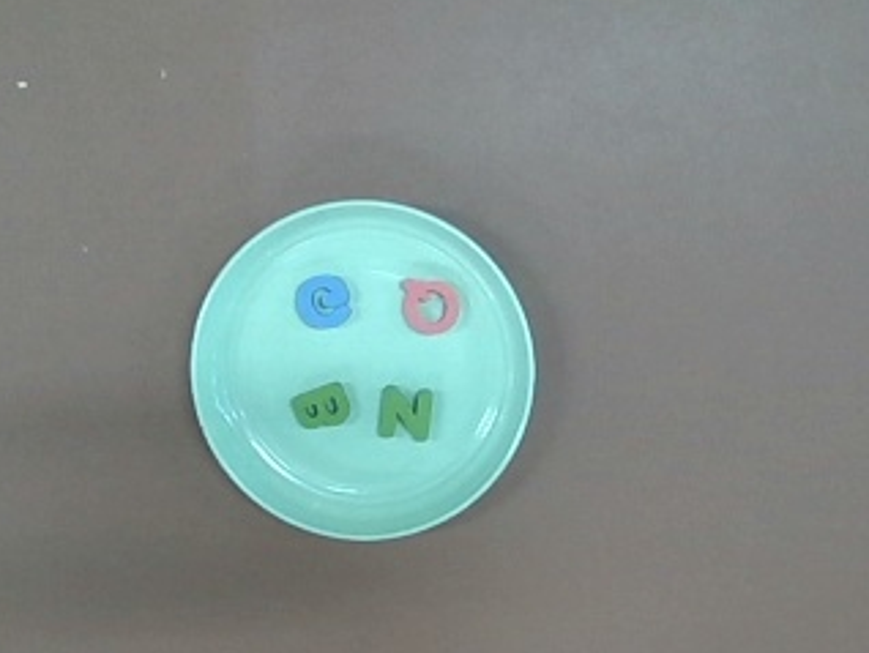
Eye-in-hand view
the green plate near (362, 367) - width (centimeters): 19.7
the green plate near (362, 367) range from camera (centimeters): 62.9
